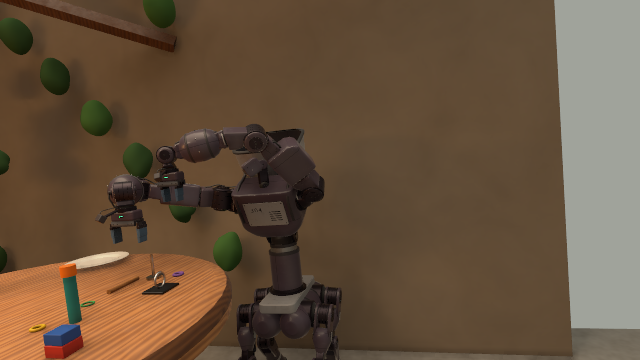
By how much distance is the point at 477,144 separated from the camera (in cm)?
214.1

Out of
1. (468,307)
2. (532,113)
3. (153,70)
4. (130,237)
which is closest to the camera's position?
(532,113)

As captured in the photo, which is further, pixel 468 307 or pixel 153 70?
pixel 153 70

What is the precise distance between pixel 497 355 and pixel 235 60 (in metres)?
2.45

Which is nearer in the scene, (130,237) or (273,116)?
(273,116)

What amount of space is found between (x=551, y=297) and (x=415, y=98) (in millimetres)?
1386

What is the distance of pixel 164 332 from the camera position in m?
0.91

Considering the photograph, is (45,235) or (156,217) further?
(45,235)

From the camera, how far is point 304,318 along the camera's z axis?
1771mm

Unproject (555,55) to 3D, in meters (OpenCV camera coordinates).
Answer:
(1.279, -0.676, 2.012)

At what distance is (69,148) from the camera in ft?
9.15

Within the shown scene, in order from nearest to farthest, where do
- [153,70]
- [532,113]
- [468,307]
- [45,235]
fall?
[532,113], [468,307], [153,70], [45,235]

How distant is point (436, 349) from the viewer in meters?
2.30

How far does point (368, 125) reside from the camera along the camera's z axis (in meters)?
2.27

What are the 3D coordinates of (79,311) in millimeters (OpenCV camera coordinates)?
(-658, 360, 1014)

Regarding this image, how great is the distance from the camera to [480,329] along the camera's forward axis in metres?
2.23

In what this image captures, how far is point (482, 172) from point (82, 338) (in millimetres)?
2015

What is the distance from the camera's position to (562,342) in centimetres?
213.2

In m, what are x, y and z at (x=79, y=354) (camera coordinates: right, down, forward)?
(-0.535, 0.389, 0.825)

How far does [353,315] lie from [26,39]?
296.4cm

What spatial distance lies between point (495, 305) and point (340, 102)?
1.53 metres

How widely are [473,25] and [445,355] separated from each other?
1953 millimetres

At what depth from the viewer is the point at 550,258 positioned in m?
2.11
